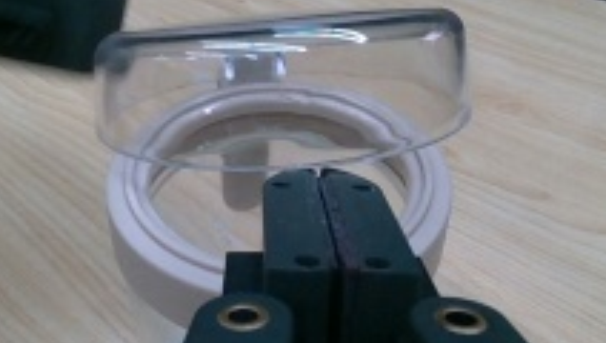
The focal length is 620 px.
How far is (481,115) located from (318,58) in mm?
252

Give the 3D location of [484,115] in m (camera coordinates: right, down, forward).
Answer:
(0.095, -0.029, 0.336)

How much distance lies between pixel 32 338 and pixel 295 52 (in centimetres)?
16.7

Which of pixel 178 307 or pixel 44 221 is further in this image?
pixel 44 221

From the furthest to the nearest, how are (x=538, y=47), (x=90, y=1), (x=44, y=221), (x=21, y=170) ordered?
(x=538, y=47) > (x=21, y=170) > (x=44, y=221) > (x=90, y=1)

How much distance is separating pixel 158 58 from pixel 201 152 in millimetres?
18

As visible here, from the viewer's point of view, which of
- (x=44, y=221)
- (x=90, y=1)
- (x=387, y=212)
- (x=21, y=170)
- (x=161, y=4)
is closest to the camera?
(x=387, y=212)

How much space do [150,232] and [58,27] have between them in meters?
0.06

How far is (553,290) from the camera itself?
0.24m

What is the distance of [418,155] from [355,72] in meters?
0.04

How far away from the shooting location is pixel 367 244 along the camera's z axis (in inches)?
3.30

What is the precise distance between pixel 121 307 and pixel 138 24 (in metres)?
0.24

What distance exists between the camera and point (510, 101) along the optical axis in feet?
1.15

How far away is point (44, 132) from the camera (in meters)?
0.31

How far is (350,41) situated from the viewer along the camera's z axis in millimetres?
101

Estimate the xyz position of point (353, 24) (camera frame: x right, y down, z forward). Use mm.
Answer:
(8, -23, 101)

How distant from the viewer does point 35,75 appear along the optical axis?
0.36m

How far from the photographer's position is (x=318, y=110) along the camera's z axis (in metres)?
0.11

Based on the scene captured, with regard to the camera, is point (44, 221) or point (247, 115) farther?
point (44, 221)

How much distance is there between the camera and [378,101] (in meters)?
0.10

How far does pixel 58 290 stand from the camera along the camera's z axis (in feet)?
0.76

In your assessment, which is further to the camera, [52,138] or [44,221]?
[52,138]

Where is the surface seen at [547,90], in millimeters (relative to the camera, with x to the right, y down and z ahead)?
(136, -45, 359)
